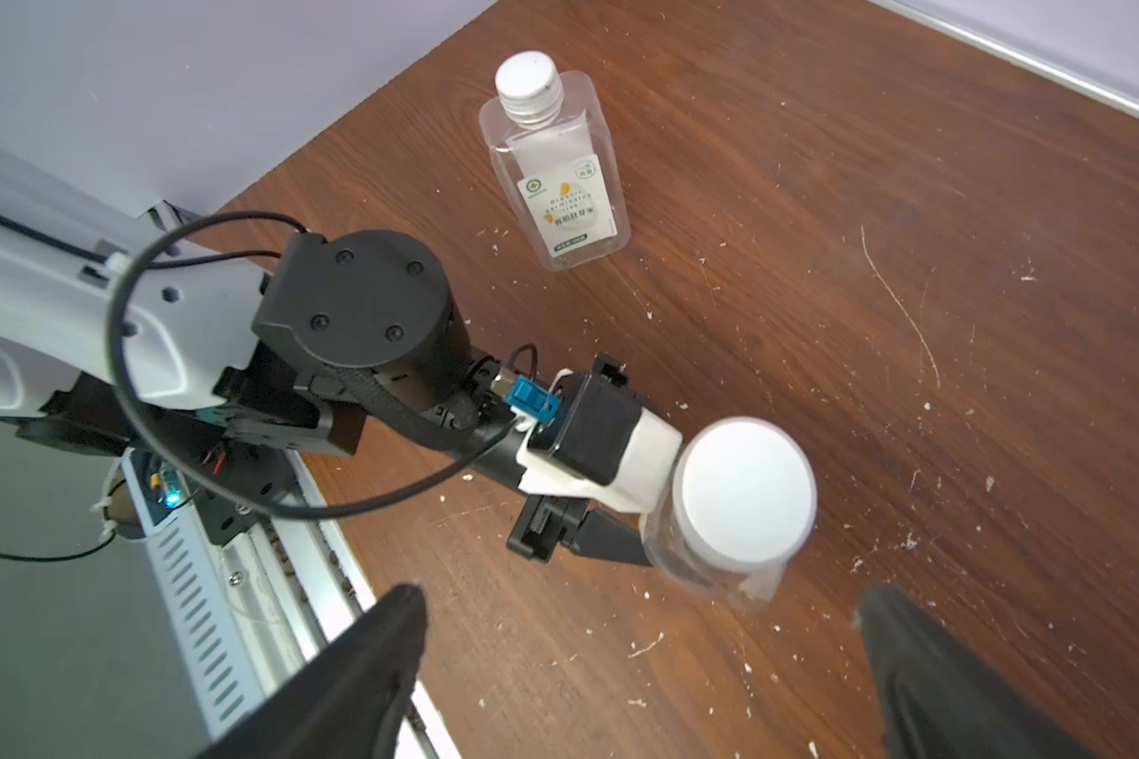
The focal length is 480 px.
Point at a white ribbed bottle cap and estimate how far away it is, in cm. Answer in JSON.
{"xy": [525, 78], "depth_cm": 30.2}
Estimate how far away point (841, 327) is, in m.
0.382
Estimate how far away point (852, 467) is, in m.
0.337
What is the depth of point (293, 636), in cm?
34.1
